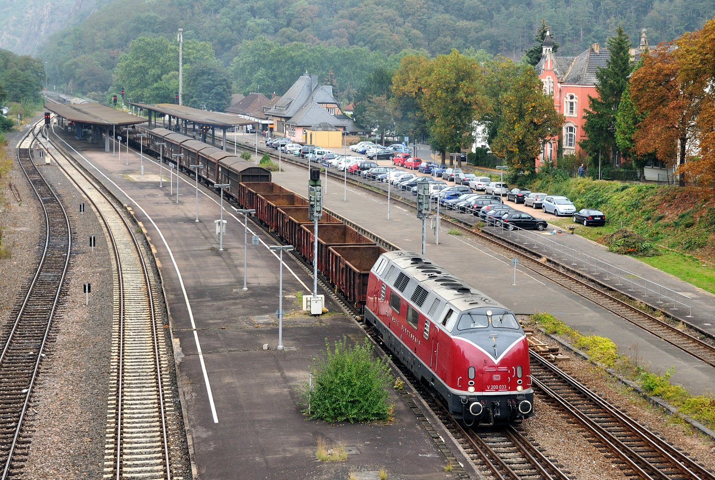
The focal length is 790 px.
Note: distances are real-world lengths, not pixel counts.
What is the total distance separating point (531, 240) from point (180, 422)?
34.2 m

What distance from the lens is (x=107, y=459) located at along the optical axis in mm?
20470

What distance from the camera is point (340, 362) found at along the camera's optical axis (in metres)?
23.6

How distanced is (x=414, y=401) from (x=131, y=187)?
5494 centimetres

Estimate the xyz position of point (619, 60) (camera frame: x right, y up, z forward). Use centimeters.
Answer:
(2244, 1537, 6807)

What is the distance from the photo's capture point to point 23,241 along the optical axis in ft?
165

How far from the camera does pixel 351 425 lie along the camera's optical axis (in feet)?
74.1

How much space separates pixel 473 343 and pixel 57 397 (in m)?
13.2

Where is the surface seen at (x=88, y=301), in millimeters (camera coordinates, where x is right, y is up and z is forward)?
(-12436, -2853, 36670)

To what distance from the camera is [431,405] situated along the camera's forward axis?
24.4 m

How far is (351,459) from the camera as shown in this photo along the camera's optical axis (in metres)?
20.2

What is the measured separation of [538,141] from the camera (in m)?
71.9

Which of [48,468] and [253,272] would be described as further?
[253,272]

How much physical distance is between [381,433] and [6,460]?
9.79 meters

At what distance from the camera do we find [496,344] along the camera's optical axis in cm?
2173

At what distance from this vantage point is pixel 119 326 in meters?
32.8

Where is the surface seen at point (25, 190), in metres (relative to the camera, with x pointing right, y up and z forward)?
(-29.57, 4.38, 70.49)

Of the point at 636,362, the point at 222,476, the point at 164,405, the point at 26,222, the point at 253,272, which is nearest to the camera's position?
the point at 222,476

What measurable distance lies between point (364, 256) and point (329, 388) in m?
15.3

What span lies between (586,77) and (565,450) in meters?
64.3

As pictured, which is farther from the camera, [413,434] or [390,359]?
[390,359]

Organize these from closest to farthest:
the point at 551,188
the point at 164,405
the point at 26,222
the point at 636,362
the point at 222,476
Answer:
1. the point at 222,476
2. the point at 164,405
3. the point at 636,362
4. the point at 26,222
5. the point at 551,188

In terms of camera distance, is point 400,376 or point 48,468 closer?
point 48,468
